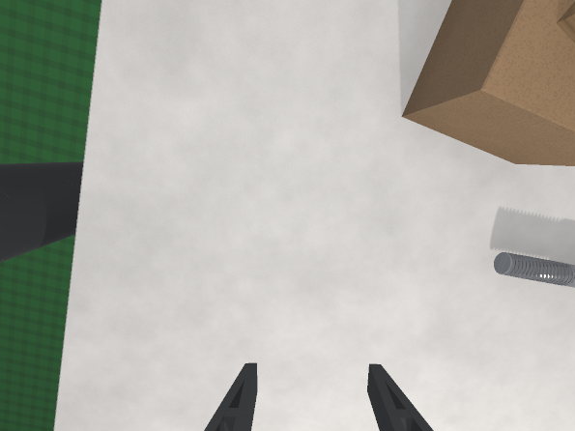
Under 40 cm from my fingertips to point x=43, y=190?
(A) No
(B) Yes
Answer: (B)
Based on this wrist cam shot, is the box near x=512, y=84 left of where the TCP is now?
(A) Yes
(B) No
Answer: (B)
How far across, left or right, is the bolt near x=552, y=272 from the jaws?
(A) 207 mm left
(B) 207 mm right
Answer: (B)
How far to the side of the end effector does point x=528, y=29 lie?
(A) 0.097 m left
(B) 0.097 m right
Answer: (B)
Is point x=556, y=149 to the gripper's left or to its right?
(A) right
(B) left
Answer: (A)
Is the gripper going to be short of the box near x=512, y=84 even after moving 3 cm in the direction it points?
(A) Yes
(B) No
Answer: (A)
